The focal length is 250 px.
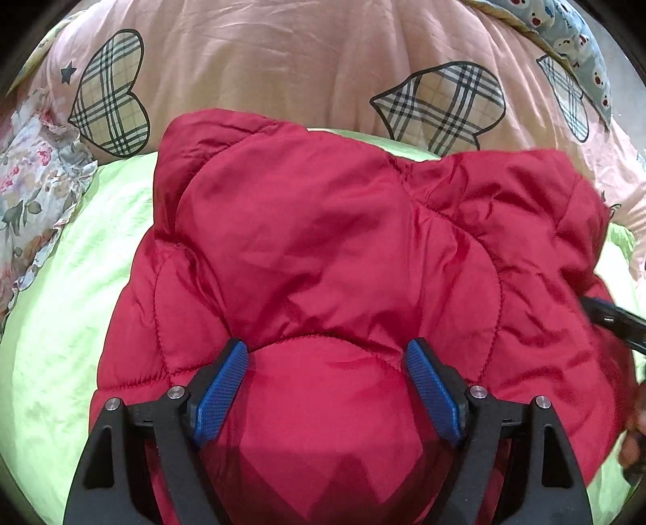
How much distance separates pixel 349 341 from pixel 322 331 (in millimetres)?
14

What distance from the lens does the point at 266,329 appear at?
11.9cm

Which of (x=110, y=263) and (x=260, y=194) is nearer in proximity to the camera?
(x=260, y=194)

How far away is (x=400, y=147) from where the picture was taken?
288 millimetres

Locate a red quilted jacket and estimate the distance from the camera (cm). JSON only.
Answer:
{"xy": [331, 242], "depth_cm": 12.2}

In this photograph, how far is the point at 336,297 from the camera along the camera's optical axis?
0.119 metres

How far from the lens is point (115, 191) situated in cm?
22.9

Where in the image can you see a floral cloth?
(28,194)

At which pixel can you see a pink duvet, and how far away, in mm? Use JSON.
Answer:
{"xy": [303, 65], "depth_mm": 212}

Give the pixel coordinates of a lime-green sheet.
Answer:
[60, 323]

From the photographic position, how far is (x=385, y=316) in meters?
0.120

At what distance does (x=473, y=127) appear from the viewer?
0.856ft

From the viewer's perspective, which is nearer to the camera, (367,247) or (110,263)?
(367,247)

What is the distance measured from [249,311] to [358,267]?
5.6cm

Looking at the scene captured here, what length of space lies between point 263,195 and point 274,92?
20.9 cm

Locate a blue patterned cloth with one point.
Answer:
[577,36]

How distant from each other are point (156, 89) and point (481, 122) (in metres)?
0.435

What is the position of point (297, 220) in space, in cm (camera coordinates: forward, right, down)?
(11.7, -1.3, -2.3)

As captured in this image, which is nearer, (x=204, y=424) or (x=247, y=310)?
(x=204, y=424)

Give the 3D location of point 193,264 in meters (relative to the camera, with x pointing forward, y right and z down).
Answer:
(0.123, -0.070, -0.003)

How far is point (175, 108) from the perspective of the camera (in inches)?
9.17

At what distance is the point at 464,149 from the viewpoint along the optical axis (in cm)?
29.0
